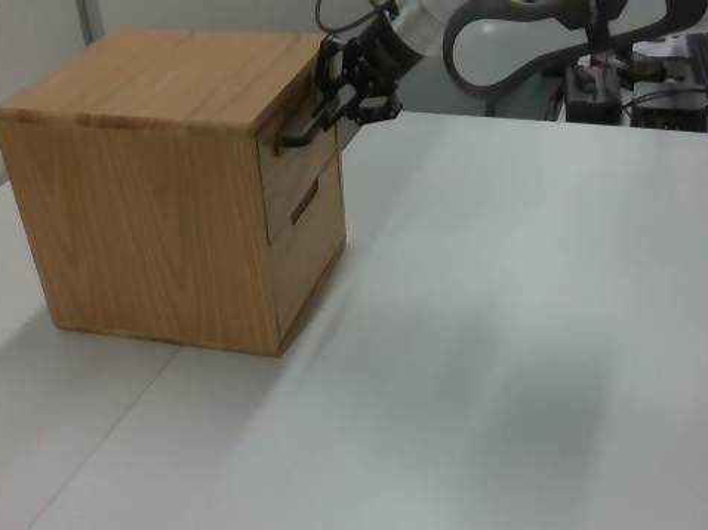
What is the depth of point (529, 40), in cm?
90.9
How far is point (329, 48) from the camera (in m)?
1.124
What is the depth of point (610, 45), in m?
0.889
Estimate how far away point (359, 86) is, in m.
1.145
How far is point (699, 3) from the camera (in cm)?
85.2
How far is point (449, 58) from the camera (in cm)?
95.4
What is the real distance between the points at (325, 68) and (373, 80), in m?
0.066
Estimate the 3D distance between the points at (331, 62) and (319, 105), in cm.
5.8
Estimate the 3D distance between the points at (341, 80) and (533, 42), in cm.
30.2
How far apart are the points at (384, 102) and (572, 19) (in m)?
0.315
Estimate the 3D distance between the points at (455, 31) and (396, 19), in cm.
12.7
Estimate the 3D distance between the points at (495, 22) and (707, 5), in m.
0.198
